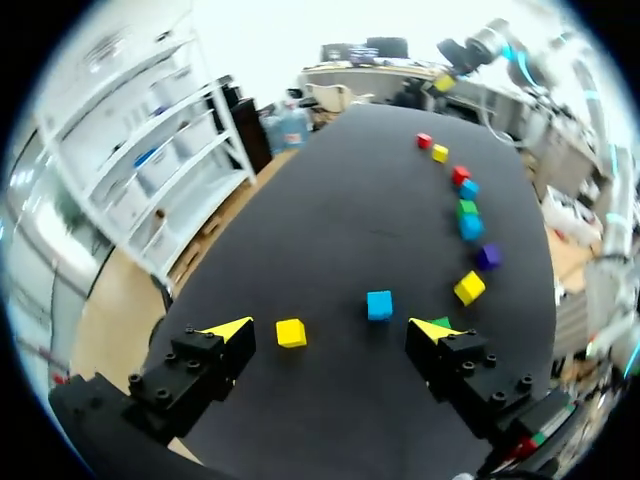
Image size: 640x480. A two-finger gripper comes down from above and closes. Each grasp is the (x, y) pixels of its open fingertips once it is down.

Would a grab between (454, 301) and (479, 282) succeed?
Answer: Yes

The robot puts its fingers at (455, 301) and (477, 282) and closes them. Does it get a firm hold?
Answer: Yes

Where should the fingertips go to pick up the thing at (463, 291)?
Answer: [[442, 283], [482, 311]]

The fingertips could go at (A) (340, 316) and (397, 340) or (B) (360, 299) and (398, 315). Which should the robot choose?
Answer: B

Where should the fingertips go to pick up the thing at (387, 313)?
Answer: [[359, 310], [397, 307]]

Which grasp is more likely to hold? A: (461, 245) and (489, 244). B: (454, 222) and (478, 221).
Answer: B

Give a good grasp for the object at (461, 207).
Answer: [[456, 206], [476, 240]]

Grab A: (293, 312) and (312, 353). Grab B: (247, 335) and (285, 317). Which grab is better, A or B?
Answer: A

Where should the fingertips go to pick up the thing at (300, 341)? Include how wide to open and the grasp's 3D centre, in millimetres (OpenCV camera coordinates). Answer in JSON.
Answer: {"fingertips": [[276, 338], [312, 331]], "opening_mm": 52, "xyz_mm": [-49, 124, 266]}

